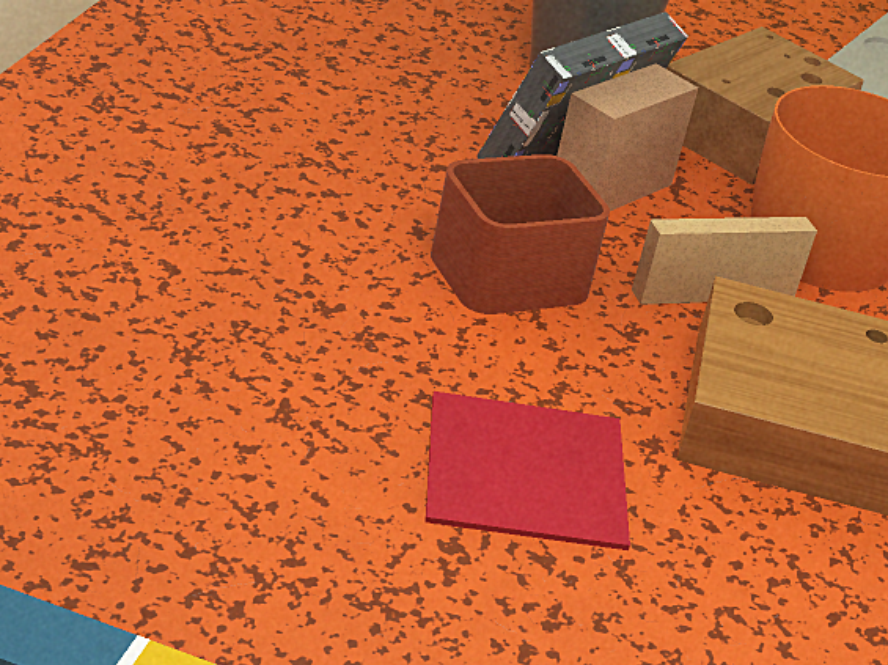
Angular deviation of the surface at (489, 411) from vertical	90°
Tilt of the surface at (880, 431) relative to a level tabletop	0°
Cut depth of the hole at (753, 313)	0.009 m
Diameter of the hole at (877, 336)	0.011 m
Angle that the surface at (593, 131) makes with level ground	90°
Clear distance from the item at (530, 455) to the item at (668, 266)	0.100 m
